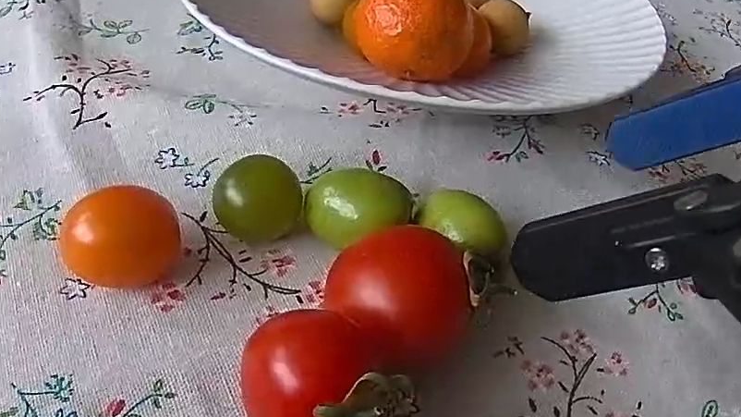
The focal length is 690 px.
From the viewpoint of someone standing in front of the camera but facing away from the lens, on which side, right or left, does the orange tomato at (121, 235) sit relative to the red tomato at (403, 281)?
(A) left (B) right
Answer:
A
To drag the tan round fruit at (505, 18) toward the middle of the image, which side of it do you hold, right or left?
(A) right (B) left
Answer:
B
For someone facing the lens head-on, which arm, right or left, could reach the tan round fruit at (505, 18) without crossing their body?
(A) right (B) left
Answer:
B
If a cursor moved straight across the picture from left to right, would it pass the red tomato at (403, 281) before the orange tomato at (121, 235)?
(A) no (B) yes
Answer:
A
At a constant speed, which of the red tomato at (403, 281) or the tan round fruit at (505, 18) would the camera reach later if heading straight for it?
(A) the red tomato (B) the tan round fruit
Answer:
B
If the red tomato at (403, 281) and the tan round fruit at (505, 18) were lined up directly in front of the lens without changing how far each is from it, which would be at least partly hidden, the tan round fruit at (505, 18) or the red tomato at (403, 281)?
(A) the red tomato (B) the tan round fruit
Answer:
B
